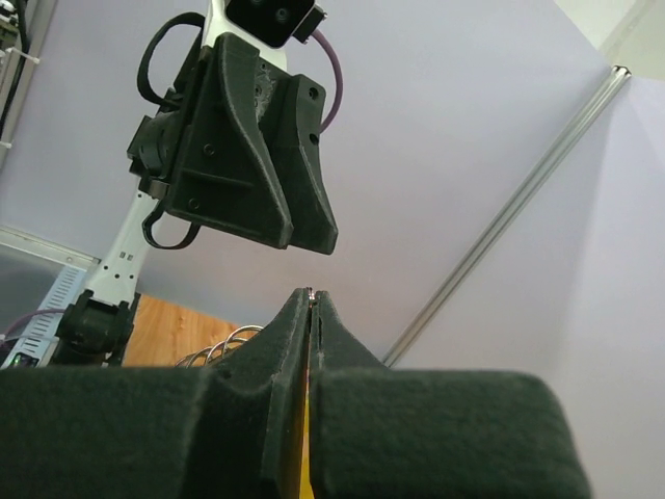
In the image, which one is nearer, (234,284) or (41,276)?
(41,276)

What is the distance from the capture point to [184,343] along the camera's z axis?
78.8 centimetres

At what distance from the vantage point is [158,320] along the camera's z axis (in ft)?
2.632

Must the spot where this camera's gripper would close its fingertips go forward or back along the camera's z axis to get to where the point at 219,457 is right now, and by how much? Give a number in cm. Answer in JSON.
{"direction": "back", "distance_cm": 11.1}

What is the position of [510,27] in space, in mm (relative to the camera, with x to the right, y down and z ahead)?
(370, -447, 816)

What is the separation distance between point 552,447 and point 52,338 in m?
0.764

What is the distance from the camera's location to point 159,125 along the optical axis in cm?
28.5

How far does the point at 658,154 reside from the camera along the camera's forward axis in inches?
31.38

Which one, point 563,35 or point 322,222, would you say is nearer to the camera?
point 322,222

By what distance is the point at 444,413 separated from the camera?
0.031m

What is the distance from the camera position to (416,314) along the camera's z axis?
1137 millimetres

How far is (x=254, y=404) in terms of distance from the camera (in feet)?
0.142

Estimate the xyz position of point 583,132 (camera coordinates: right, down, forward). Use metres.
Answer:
(0.607, -0.273, 0.956)

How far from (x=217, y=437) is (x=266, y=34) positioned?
25.7 centimetres

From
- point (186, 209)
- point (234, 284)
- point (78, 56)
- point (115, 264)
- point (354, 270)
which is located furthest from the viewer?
point (354, 270)

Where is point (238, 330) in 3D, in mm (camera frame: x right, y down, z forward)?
(-203, 186, 902)

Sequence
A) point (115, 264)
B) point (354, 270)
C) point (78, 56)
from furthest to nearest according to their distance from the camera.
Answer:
point (354, 270)
point (78, 56)
point (115, 264)

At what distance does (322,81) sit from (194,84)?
60.9 cm

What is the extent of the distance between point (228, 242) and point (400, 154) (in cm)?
43.0

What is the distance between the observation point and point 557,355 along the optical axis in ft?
2.637

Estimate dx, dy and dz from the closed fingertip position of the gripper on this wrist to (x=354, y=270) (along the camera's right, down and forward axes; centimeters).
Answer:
(7.1, 4.1, 86.9)

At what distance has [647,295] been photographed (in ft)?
2.344

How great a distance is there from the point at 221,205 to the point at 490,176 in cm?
91.1

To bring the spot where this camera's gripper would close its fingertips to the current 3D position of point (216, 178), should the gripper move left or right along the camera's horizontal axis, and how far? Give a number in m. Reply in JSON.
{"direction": "left", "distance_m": 0.051}

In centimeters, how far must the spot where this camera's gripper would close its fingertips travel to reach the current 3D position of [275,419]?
9.8

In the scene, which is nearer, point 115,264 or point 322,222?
point 322,222

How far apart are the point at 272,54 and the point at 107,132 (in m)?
0.614
